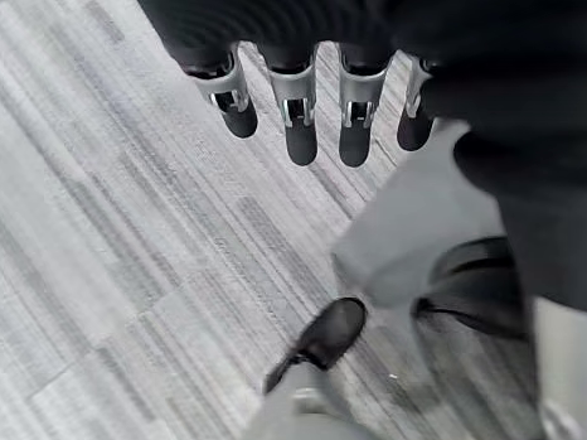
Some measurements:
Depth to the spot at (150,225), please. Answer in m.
Around 0.613 m.
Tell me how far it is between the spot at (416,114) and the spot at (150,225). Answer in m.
Around 0.548 m.
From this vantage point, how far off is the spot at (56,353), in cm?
Around 59.2 cm.
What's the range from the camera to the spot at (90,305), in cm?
Around 60.0 cm.
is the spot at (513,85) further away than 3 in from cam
No.
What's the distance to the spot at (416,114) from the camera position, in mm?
Around 127 mm.
